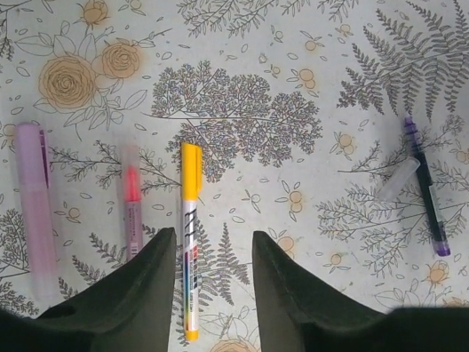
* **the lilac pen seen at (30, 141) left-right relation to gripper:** left
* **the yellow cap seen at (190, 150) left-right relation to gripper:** left
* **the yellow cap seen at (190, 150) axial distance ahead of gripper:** 115mm
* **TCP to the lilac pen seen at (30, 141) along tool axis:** 102mm
